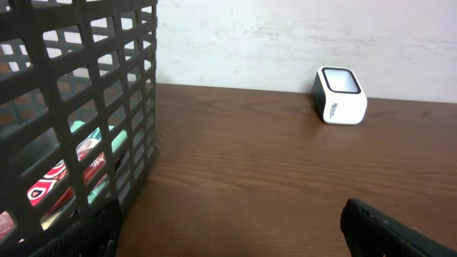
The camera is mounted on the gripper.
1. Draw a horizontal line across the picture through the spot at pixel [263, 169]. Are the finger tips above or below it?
The finger tips appear below the spot at pixel [263, 169] in the picture.
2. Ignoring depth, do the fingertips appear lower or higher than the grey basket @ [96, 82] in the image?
In the image, the fingertips appear lower than the grey basket @ [96, 82].
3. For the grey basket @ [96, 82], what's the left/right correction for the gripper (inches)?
From here, 3.5 in to the left.
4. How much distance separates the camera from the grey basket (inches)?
Looks like 6.0 in.
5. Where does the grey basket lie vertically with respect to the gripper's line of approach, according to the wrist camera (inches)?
It's 1.3 in up.
